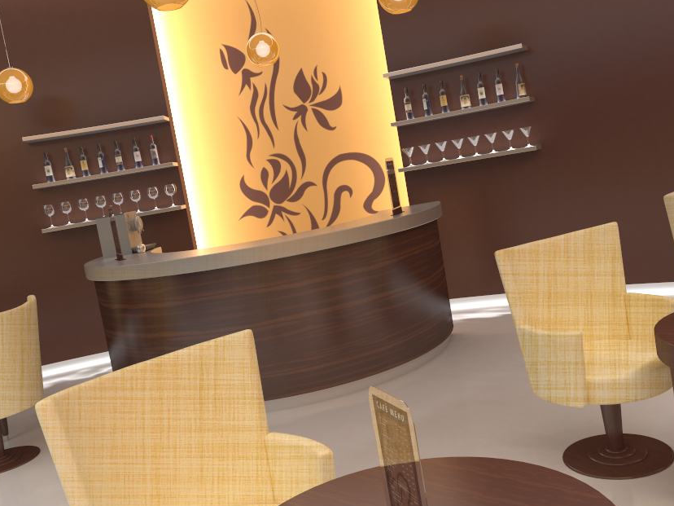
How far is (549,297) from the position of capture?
3494mm

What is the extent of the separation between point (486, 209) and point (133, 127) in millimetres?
3513

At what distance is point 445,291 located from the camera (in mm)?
5666

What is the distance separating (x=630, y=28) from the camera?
5.84 meters

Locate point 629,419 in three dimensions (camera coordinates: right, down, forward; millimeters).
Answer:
(1483, 841, 3657)

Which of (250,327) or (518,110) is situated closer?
(250,327)

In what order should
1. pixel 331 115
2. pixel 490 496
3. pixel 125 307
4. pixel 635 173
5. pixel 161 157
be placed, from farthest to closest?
1. pixel 331 115
2. pixel 161 157
3. pixel 635 173
4. pixel 125 307
5. pixel 490 496

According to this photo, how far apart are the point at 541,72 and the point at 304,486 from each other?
4.98m

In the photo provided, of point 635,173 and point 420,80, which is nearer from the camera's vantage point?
point 635,173

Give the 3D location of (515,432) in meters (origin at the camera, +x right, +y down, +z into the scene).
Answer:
(0.93, 0.93, 3.74)

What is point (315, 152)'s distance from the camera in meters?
7.72

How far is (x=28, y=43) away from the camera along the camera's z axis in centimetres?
688

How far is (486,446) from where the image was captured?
3.64 m

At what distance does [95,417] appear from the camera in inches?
84.1

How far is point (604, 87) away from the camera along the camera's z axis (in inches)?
238

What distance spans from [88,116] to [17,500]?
13.5 feet

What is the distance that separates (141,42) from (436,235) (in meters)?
3.58

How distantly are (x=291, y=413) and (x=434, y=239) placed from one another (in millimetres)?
1757

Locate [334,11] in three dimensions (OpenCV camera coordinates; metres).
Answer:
(-0.02, -2.52, 7.48)

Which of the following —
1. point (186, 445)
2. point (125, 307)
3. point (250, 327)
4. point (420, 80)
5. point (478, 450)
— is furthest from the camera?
point (420, 80)

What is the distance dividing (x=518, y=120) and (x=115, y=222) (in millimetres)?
3558

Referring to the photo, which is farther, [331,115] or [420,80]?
[331,115]

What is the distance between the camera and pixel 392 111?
754 centimetres
